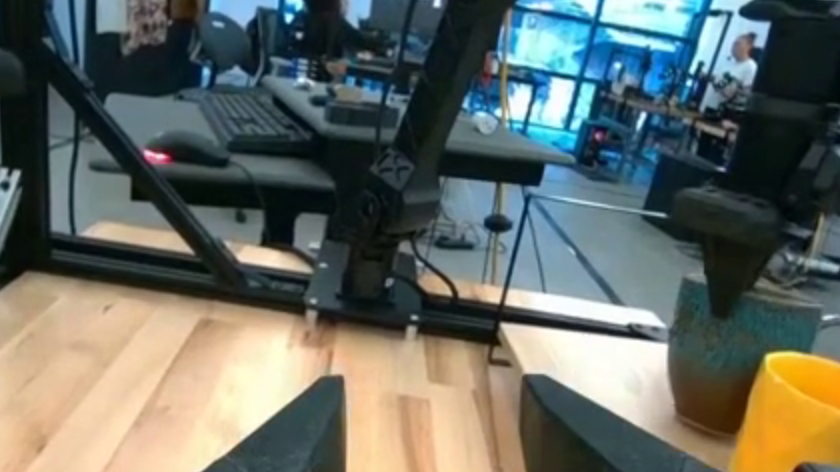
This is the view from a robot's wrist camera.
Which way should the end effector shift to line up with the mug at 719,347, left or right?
right
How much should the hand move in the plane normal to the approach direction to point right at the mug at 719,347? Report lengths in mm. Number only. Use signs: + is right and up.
[243, -155]
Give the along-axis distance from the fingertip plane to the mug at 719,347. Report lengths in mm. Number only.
341
